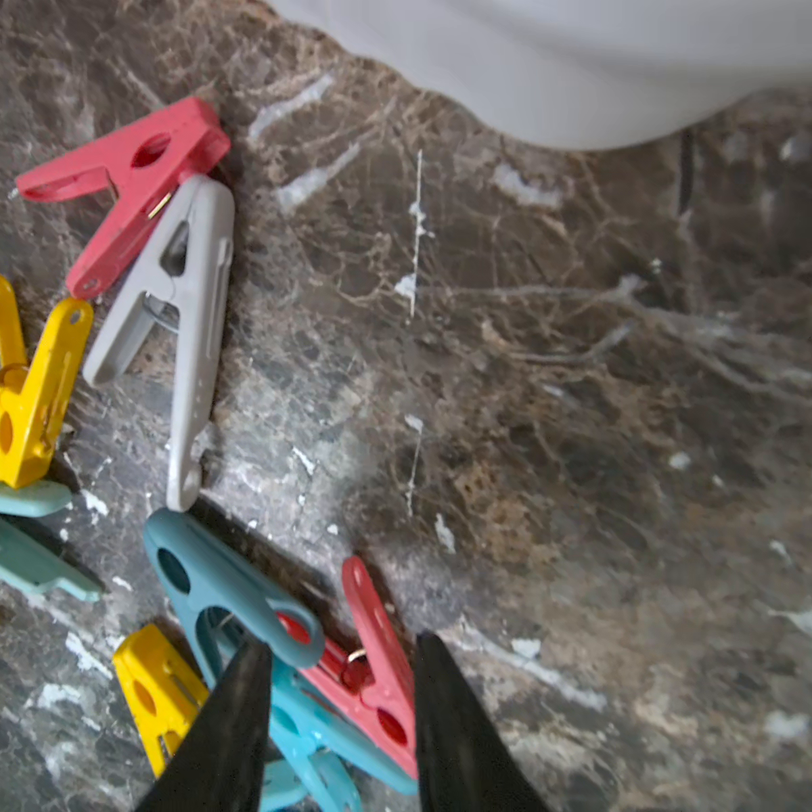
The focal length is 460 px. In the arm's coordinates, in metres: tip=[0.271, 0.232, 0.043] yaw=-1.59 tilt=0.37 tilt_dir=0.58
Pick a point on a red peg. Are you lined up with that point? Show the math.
Red peg: pixel (126, 183)
Where the gripper would land: (359, 602)
Error right in the image: about -0.058 m
Error up in the image: about 0.095 m
Image right, in the arm's axes = (cos(yaw), sin(yaw)) = (cos(-1.59), sin(-1.59)) = (-0.019, -1.000)
Image up, in the arm's axes = (-sin(yaw), cos(yaw)) = (1.000, -0.019)
Move = error right * image right + error up * image up = -0.058 * (-0.019, -1.000) + 0.095 * (1.000, -0.019) = (0.096, 0.056) m
New position = tip + move = (0.271, 0.232) + (0.096, 0.056) = (0.367, 0.288) m
Distance to move = sqrt(0.096^2 + 0.056^2) = 0.111 m
Lined up (within 0.02 m)? 0.111 >= 0.02, so no
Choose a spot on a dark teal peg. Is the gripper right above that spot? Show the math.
Dark teal peg: pixel (227, 584)
Where the gripper would land: (359, 602)
Error right in the image: about -0.035 m
Error up in the image: about 0.001 m
Image right, in the arm's axes = (cos(yaw), sin(yaw)) = (cos(-1.59), sin(-1.59)) = (-0.019, -1.000)
Image up, in the arm's axes = (-sin(yaw), cos(yaw)) = (1.000, -0.019)
Move = error right * image right + error up * image up = -0.035 * (-0.019, -1.000) + 0.001 * (1.000, -0.019) = (0.002, 0.035) m
New position = tip + move = (0.271, 0.232) + (0.002, 0.035) = (0.273, 0.267) m
Distance to move = sqrt(0.002^2 + 0.035^2) = 0.035 m
Lined up (within 0.02 m)? 0.035 >= 0.02, so no
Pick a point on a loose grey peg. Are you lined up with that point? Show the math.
Loose grey peg: pixel (184, 317)
Where the gripper would land: (359, 602)
Error right in the image: about -0.042 m
Error up in the image: about 0.066 m
Image right, in the arm's axes = (cos(yaw), sin(yaw)) = (cos(-1.59), sin(-1.59)) = (-0.019, -1.000)
Image up, in the arm's axes = (-sin(yaw), cos(yaw)) = (1.000, -0.019)
Move = error right * image right + error up * image up = -0.042 * (-0.019, -1.000) + 0.066 * (1.000, -0.019) = (0.067, 0.041) m
New position = tip + move = (0.271, 0.232) + (0.067, 0.041) = (0.338, 0.273) m
Distance to move = sqrt(0.067^2 + 0.041^2) = 0.079 m
Lined up (within 0.02 m)? 0.079 >= 0.02, so no
